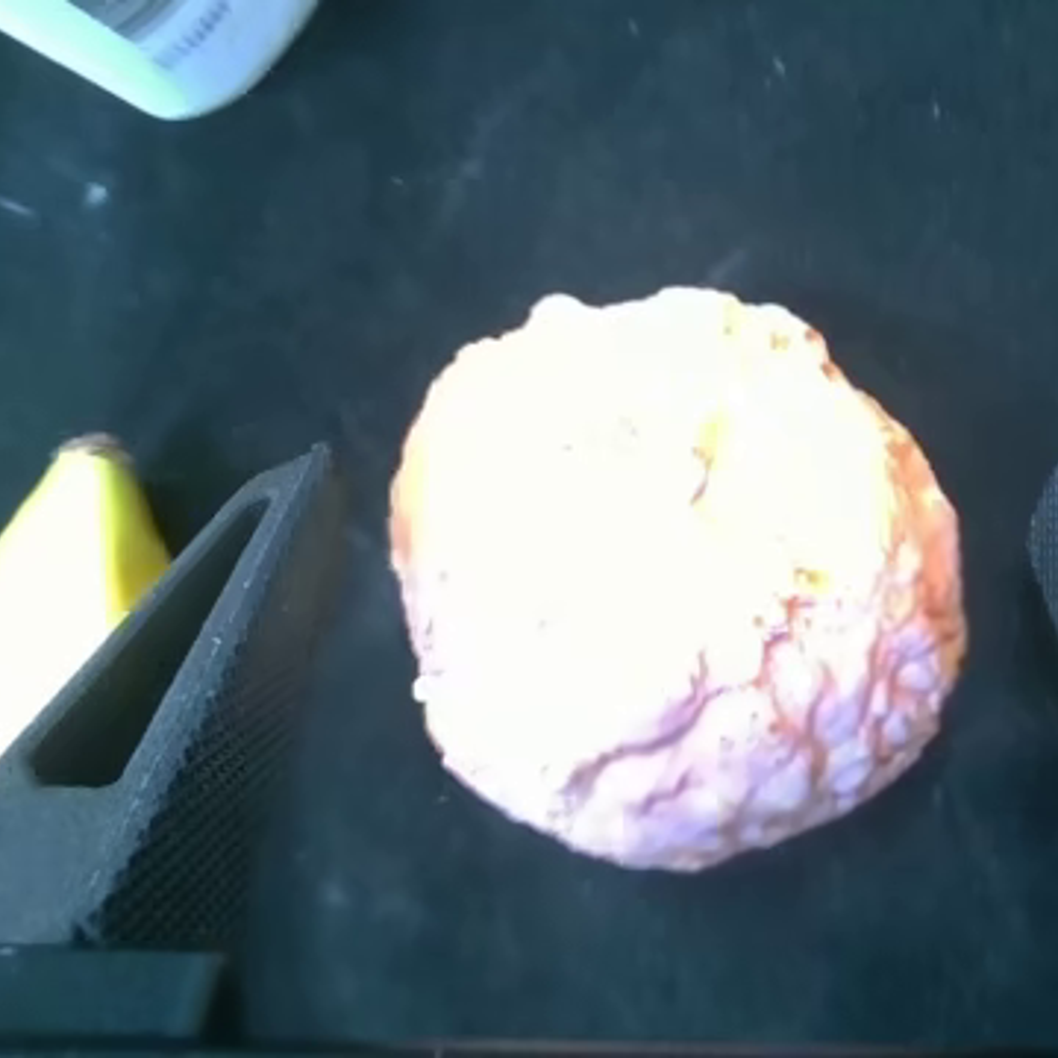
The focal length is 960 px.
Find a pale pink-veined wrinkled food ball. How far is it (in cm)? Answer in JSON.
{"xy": [683, 615], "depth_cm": 9.6}
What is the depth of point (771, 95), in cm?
14.0
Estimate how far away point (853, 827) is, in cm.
14.9
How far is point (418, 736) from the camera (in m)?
0.16
